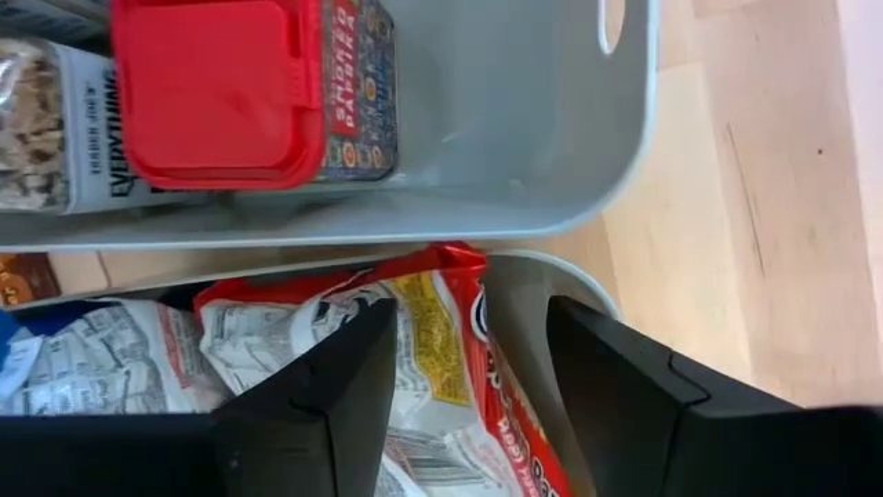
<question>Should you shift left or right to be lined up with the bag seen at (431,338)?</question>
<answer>That's left.</answer>
